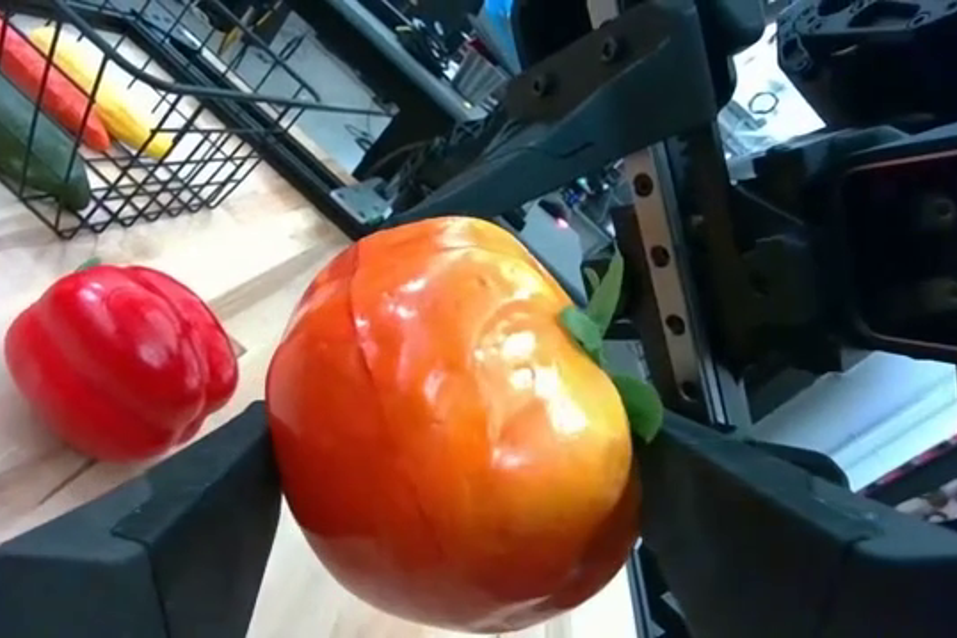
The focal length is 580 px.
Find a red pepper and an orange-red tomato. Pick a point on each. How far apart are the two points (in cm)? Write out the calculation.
Red pepper: pixel (121, 363), depth ≈ 22.5 cm
Orange-red tomato: pixel (449, 425), depth ≈ 7.9 cm
Gap across the image ≈ 11.7 cm
Depth gap = 22.5 - 7.9 = 14.6 cm
Total distance = √(gap across the image² + depth gap²) = √(11.7² + 14.6²) = 18.7 cm
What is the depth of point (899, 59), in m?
0.188
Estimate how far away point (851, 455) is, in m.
3.072
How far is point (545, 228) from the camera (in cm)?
116.6
